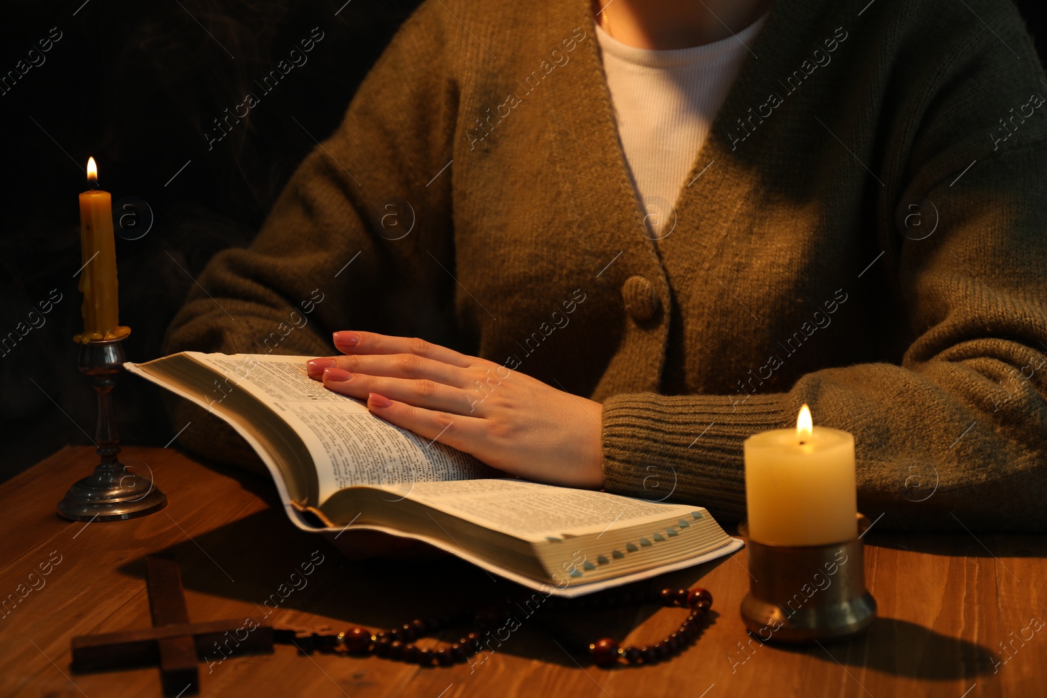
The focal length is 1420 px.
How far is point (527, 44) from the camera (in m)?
1.02
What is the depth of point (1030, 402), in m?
0.78
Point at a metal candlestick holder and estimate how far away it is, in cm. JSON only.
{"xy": [109, 473], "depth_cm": 84.8}
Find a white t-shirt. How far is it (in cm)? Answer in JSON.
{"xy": [669, 109], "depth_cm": 97.5}
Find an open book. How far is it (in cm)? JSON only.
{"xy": [430, 481], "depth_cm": 75.8}
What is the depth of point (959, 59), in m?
0.88
